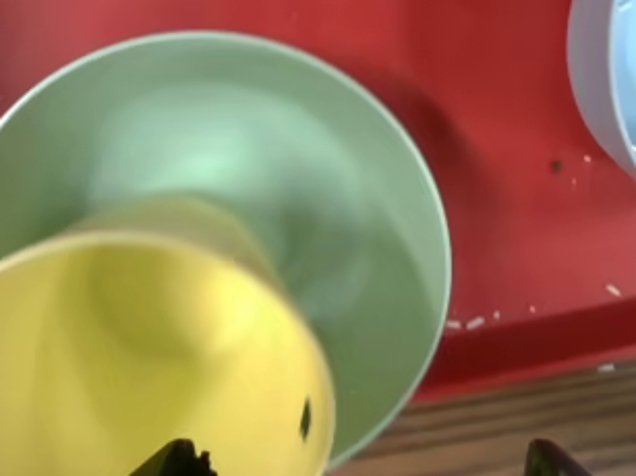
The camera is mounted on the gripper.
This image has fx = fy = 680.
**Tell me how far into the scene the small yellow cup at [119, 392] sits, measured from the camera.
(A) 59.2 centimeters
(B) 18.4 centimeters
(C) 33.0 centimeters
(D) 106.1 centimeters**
B

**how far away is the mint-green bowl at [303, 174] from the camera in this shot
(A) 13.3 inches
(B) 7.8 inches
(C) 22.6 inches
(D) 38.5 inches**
B

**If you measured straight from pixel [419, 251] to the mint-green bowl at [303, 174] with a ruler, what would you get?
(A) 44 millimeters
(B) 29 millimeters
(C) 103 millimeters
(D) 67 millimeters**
A

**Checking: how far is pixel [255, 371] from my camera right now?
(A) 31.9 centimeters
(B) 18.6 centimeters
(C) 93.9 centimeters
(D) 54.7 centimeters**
B

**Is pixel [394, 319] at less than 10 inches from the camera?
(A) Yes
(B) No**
A

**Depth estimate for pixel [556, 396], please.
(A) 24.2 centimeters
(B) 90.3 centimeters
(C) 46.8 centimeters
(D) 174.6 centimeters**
A

